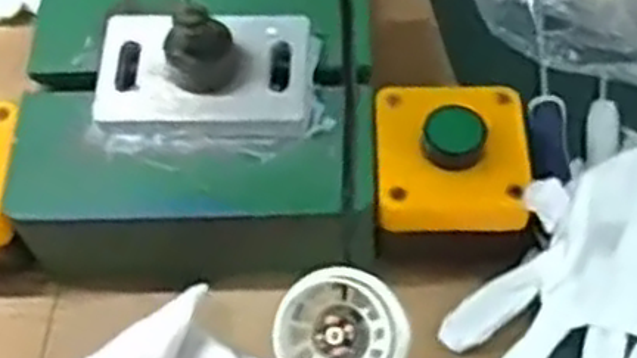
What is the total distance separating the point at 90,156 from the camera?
17.14 inches

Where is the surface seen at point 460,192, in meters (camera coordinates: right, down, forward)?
(0.063, 0.006, 0.419)

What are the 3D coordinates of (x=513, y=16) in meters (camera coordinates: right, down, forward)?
(0.104, -0.086, 0.503)

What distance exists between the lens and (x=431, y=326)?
1.450 feet

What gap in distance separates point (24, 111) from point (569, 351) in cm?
27.3

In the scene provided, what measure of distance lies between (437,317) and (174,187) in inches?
5.30

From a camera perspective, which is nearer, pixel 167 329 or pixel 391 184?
pixel 167 329

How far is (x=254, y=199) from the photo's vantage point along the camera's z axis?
1.376 feet

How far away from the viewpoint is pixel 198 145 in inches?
17.25

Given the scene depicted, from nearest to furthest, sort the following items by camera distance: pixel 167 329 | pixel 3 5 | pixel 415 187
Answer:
pixel 167 329, pixel 415 187, pixel 3 5

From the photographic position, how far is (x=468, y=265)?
457 millimetres

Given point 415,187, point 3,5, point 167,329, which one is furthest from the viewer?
point 3,5

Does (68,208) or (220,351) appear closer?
(220,351)

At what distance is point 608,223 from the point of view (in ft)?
1.379

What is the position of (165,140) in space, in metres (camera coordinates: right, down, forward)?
(-0.069, -0.017, 0.437)

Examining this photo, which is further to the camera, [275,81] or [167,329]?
[275,81]

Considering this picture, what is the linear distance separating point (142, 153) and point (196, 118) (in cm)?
2.9

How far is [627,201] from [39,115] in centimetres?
27.1

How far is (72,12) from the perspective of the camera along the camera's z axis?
0.471 metres

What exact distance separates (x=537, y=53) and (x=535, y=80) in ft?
0.050

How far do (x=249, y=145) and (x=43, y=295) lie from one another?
128 millimetres

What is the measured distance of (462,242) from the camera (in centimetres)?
45.8

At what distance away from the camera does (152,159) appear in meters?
0.435
